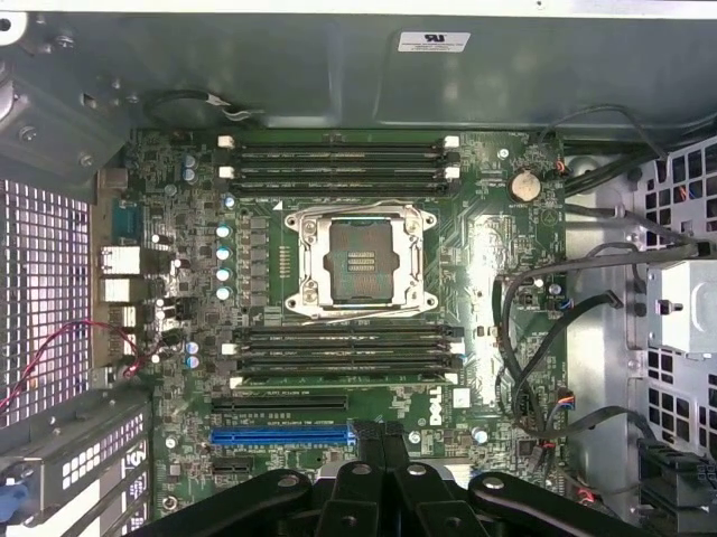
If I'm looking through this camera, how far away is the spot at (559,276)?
30.4 cm, roughly.
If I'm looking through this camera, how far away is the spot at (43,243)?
21.9 cm, roughly.
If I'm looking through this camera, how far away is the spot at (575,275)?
30.3 cm, roughly.
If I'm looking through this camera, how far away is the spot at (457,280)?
30.4 cm, roughly.
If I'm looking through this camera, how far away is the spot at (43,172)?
21.5 cm, roughly.
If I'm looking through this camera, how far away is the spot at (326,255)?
29.8 cm, roughly.
